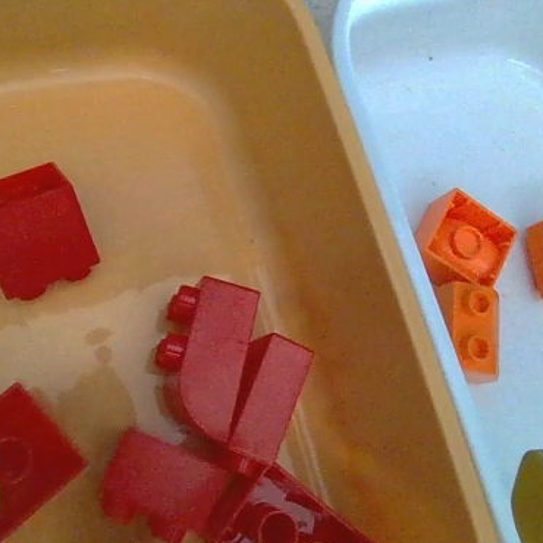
Query: What movement along the gripper's own three axes takes its tips to the white tray at (x=407, y=5)? [mm] Format: JSON Count left and down and forward as positive.
Result: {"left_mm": -55, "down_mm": -64, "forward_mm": 162}
Query: Right or left: which way to slide the gripper toward the orange tray at (x=377, y=298)? Format: JSON
Result: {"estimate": "right"}
Query: How far is the orange tray at (x=377, y=298) beyond where the jaws currently end, along the gripper axis? [mm] Format: JSON
Result: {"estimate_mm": 76}
